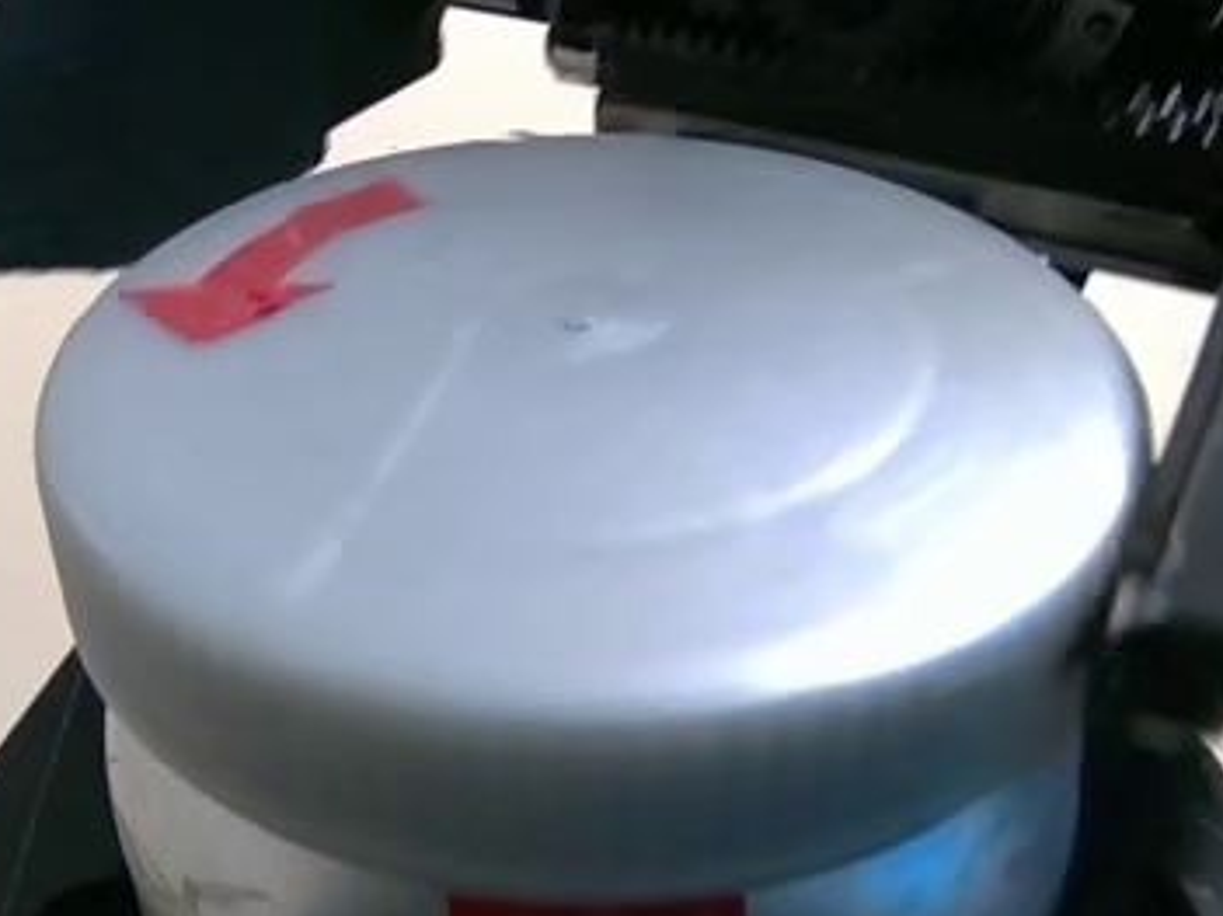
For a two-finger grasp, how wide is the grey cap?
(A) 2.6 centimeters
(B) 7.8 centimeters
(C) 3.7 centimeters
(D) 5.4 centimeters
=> (D)
